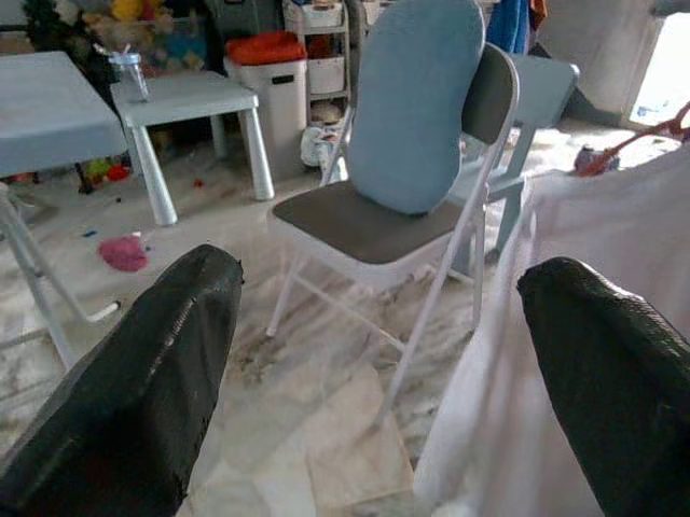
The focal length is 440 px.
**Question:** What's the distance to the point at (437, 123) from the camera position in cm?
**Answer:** 86.1 centimeters

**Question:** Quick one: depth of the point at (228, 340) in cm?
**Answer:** 9.6 centimeters

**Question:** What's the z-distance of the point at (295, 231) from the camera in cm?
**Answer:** 90.2 centimeters

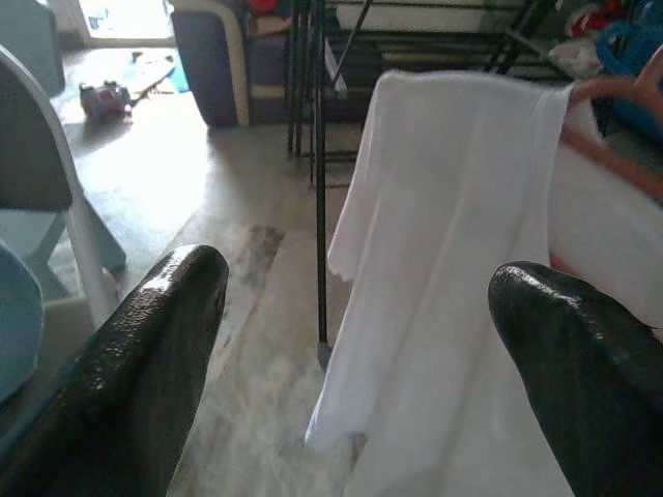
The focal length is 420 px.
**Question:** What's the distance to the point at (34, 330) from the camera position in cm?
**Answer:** 40.0 centimeters

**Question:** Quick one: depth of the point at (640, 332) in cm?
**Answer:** 6.6 centimeters

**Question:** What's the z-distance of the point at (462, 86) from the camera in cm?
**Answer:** 27.4 centimeters

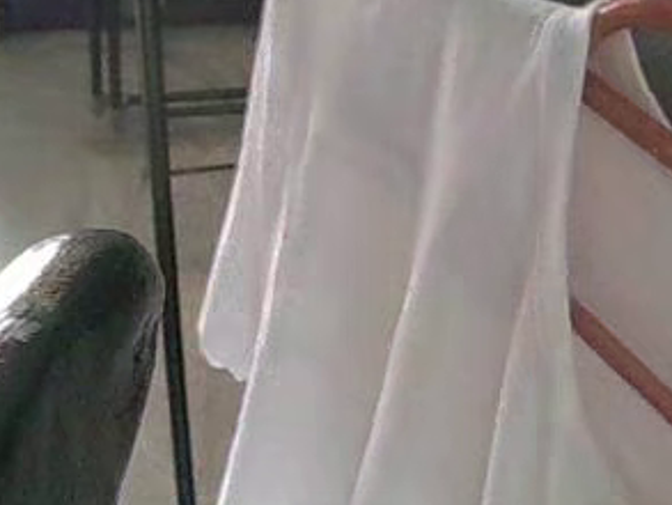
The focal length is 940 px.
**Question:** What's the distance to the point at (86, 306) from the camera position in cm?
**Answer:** 8.4 centimeters

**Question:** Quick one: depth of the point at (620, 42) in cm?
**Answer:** 25.9 centimeters

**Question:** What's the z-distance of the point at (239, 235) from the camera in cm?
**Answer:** 41.7 centimeters

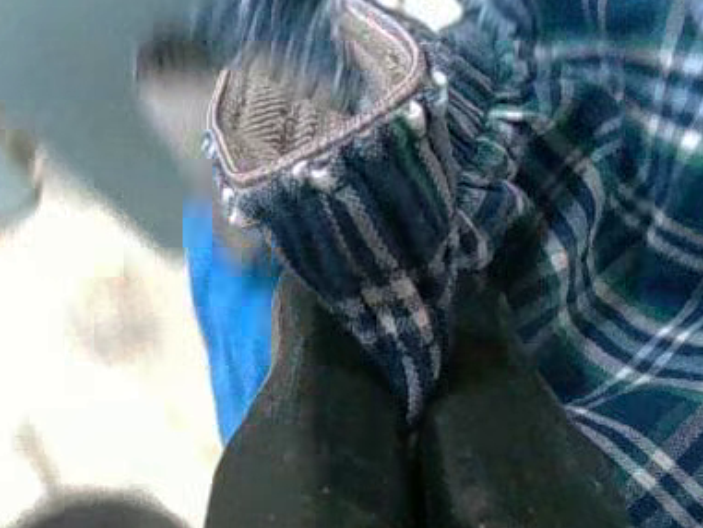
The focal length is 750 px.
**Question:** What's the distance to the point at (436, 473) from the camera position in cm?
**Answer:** 6.2 centimeters

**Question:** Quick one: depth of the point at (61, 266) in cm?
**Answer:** 99.7 centimeters

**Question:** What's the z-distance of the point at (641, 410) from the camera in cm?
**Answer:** 9.9 centimeters

